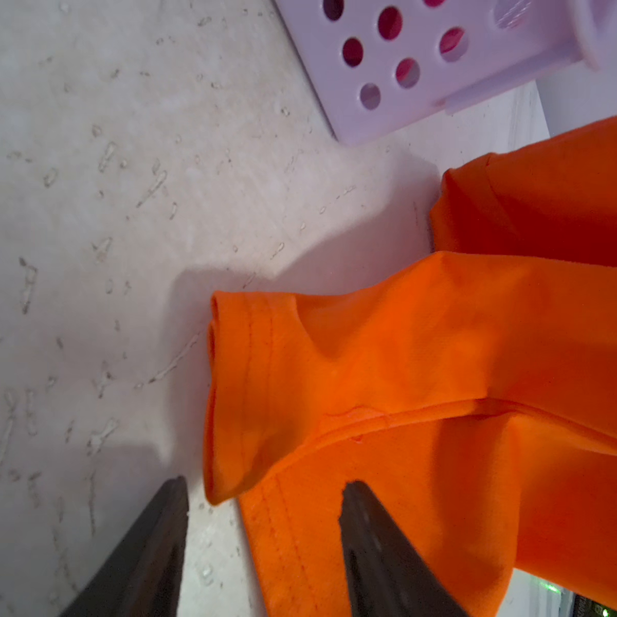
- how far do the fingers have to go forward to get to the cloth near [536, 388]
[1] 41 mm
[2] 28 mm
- 1
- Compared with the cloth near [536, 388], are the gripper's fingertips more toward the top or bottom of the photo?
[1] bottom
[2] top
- 1
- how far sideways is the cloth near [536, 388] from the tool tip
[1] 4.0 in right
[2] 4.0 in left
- 1
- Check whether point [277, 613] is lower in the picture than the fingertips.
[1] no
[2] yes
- 2
